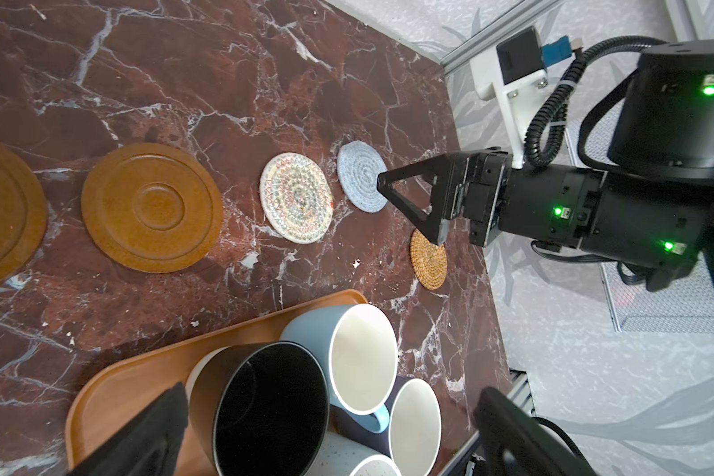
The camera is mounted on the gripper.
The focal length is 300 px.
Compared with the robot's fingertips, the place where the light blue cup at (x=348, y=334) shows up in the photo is higher.
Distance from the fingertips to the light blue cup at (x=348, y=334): 0.23 m.
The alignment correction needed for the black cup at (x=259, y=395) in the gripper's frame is 0.06 m to the left and 0.17 m down.
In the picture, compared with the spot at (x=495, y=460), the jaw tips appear higher.
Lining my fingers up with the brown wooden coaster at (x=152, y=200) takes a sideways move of 0.15 m to the left.
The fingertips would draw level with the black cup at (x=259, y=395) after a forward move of 0.13 m.
